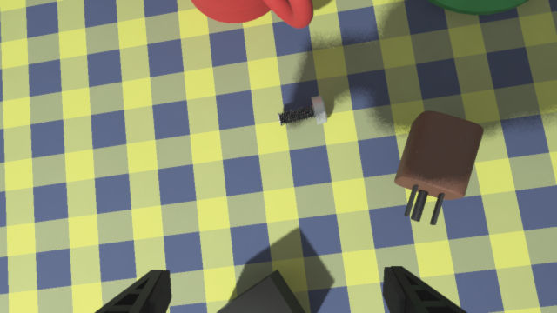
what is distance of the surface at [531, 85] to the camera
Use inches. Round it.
9 in
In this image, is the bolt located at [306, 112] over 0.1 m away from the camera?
Yes
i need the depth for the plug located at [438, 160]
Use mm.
202 mm
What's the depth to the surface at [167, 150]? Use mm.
257 mm
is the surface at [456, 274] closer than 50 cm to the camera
Yes
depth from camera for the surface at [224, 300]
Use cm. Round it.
24 cm
